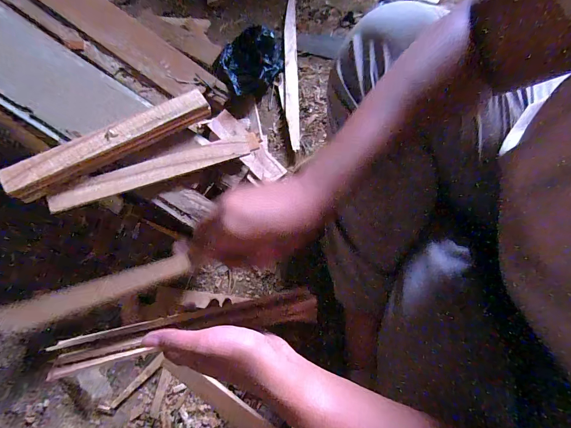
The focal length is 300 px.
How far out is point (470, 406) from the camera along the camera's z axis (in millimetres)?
322

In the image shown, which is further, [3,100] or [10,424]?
[10,424]

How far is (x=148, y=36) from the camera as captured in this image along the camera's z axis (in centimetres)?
58.4

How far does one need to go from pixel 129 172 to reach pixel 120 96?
0.453 feet

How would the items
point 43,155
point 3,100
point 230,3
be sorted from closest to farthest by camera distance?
point 43,155, point 3,100, point 230,3

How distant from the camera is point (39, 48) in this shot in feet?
1.527

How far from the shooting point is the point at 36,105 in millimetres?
434

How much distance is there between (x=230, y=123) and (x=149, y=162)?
0.216 m

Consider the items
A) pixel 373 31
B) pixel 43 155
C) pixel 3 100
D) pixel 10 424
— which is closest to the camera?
pixel 373 31

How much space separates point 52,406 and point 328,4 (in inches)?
37.00

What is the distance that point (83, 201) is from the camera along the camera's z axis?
40.1 centimetres

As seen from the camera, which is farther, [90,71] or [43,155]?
[90,71]

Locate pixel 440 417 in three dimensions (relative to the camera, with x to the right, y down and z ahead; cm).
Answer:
(16.9, 22.1, 32.3)

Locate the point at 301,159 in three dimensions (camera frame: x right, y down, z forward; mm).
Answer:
(32, -110, 590)

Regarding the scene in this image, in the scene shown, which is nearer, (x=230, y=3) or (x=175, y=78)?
(x=175, y=78)

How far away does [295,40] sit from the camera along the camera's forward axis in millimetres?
651

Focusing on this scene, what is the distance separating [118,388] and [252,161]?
452 mm

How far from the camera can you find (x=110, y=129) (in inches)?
16.07

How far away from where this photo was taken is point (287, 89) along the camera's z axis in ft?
2.015

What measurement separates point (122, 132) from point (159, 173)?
73 millimetres

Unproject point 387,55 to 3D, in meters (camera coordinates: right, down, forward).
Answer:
(0.117, -0.183, 0.341)

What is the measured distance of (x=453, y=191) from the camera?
381 mm

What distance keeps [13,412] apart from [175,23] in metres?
0.798
